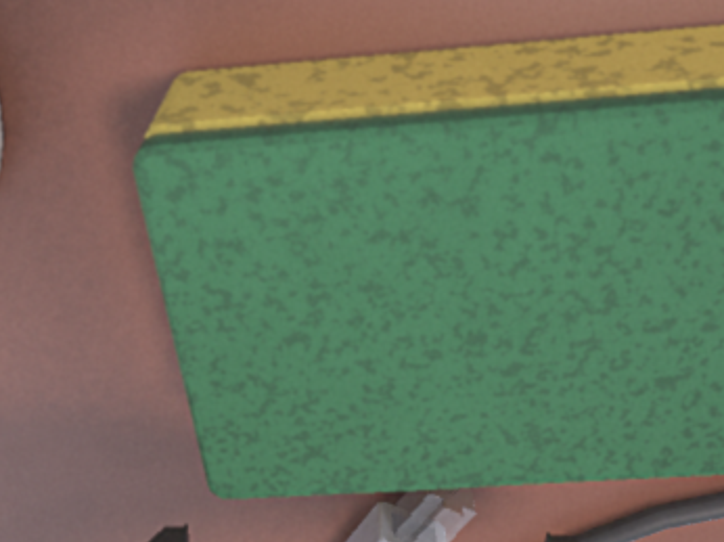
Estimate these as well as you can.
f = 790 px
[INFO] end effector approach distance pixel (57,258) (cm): 2.7
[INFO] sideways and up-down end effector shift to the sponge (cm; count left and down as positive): (-2.1, -6.3)
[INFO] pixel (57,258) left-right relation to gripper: left
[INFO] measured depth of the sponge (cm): 10.9
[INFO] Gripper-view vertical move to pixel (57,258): up
